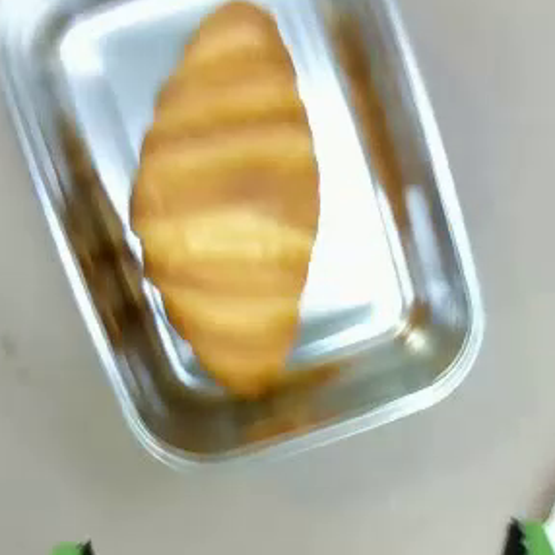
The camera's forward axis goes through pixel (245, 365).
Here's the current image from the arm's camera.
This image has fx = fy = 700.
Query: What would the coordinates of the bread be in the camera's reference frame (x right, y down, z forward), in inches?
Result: (-0.2, -2.3, 8.9)
